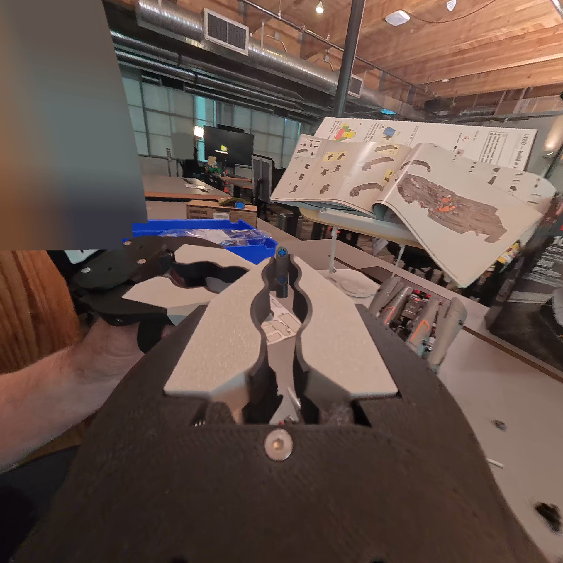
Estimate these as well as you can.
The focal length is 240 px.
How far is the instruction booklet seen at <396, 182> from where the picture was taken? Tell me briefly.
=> The camera sees the instruction booklet seen at <396, 182> at a depth of 0.427 m.
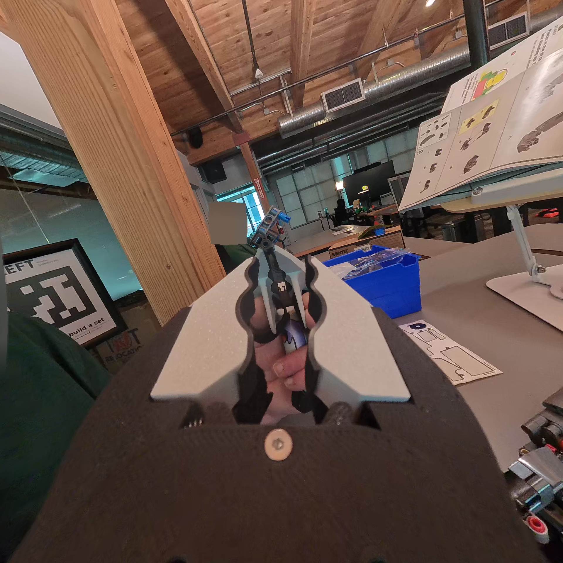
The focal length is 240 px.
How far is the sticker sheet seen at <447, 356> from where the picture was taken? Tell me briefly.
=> The camera sees the sticker sheet seen at <447, 356> at a depth of 0.308 m.
